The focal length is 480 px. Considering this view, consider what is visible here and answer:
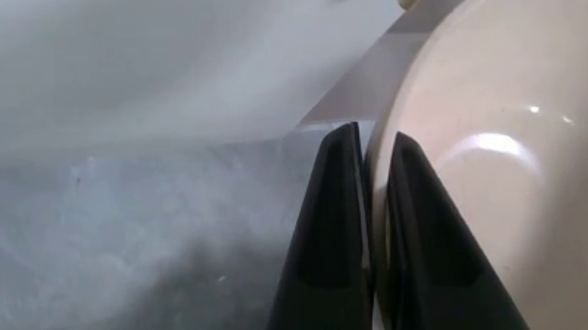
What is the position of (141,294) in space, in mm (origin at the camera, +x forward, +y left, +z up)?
(705, 217, -185)

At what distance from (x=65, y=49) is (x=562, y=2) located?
0.26 metres

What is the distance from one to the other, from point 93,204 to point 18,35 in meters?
0.48

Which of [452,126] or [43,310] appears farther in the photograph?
[43,310]

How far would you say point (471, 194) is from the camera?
163 mm

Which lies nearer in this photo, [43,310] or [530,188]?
[530,188]

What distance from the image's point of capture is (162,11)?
0.853ft

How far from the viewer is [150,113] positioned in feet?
1.52

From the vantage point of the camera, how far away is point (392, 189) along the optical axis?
0.316 feet

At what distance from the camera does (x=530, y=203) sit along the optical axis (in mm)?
165

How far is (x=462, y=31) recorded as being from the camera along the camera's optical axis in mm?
130

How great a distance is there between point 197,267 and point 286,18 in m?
0.52

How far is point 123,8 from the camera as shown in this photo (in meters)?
0.25

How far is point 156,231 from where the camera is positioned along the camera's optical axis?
72.3cm

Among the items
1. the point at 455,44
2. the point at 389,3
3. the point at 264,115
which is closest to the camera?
the point at 455,44

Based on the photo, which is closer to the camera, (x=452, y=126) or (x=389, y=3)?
(x=452, y=126)

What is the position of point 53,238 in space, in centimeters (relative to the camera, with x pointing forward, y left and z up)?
(68.7, 33.0, -10.1)

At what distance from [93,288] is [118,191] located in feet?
0.46

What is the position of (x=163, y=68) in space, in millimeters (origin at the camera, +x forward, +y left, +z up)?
(349, 92, 69)

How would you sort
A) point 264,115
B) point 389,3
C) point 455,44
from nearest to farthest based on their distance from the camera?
point 455,44 → point 389,3 → point 264,115

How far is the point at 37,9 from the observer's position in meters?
0.23

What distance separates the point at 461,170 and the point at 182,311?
0.63 metres

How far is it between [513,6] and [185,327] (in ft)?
2.25
